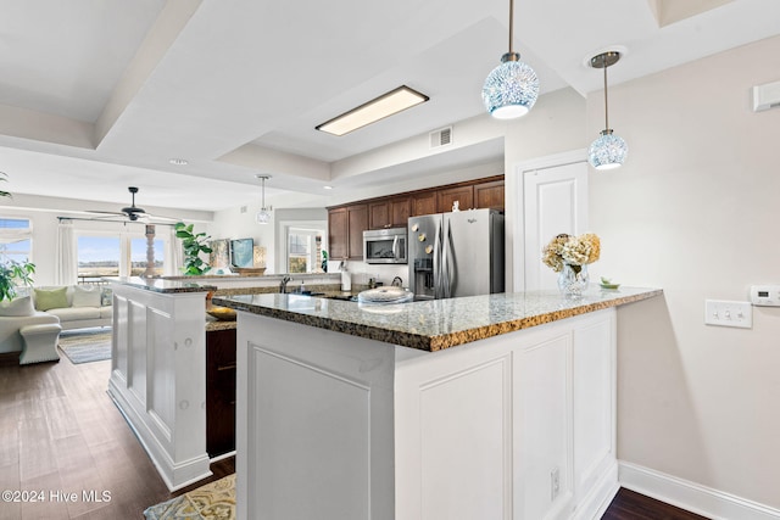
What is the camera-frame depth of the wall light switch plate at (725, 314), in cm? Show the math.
Edges: (704, 312), (752, 315)
Physical size across the view ~ 24.0 cm
Size in the image = sqrt((752 - 704)**2 + (315 - 312)**2) = 48 px
Focal length ~ 360 px
Distance = focal length * physical size / size in the image = 360 * 24.0 / 48 = 180.0 cm
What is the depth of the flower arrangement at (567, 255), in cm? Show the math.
Edges: (541, 253), (600, 252)
Physical size across the view ~ 28.4 cm
Size in the image = sqrt((600 - 541)**2 + (253 - 252)**2) = 59 px
Distance = focal length * physical size / size in the image = 360 * 28.4 / 59 = 173.3 cm
